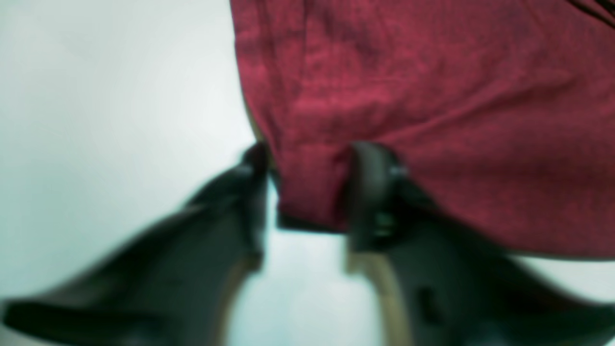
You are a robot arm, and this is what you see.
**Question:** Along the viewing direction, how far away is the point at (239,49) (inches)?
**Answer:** Approximately 5.5 in.

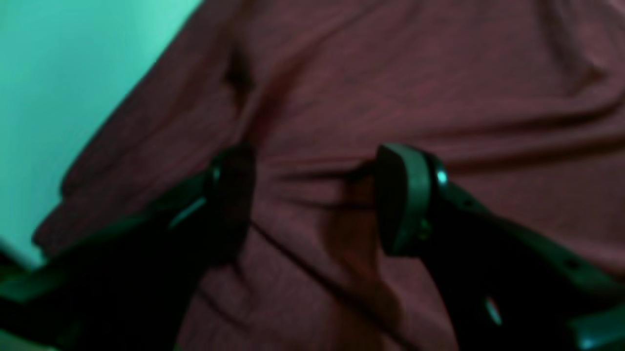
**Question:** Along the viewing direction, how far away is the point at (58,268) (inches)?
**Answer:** Approximately 1.9 in.

